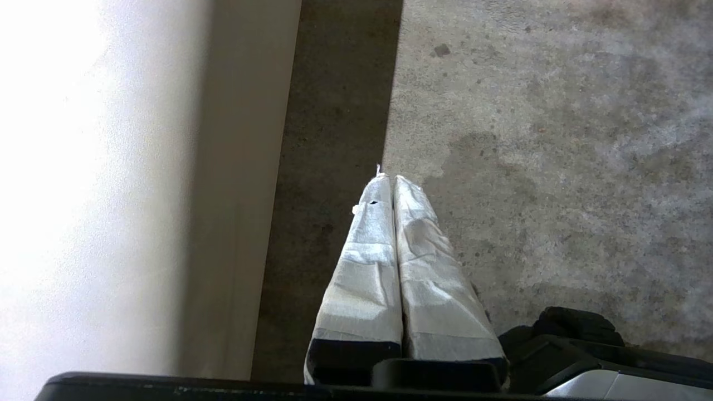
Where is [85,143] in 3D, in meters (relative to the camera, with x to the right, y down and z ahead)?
(-0.100, -0.024, 0.132)

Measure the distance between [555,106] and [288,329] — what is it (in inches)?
21.79

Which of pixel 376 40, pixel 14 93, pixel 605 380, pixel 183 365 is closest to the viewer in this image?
pixel 14 93

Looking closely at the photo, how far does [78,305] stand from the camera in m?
0.14

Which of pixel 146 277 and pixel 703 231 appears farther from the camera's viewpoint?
pixel 703 231

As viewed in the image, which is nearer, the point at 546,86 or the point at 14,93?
the point at 14,93

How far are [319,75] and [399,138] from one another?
15.9 cm

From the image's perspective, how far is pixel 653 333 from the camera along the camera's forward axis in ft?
1.91

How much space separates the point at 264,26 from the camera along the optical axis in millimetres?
253

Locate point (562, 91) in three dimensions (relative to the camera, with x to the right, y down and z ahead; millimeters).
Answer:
(328, -184, 567)

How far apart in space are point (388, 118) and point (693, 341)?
615mm

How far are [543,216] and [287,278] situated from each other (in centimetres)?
42.2

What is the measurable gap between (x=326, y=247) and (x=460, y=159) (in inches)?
9.99

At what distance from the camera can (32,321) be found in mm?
134

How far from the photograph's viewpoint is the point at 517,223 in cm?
57.3

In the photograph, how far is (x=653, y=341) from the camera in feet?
1.91

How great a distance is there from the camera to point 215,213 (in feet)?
0.62

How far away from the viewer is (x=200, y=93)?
154 millimetres

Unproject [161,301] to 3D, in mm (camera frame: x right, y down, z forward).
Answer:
(-82, 40, 150)

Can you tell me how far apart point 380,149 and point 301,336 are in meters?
0.32

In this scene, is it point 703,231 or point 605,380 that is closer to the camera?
point 605,380

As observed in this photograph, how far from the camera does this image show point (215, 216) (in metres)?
0.19

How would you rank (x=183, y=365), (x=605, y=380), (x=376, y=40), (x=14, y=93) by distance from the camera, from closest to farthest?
(x=14, y=93), (x=183, y=365), (x=605, y=380), (x=376, y=40)
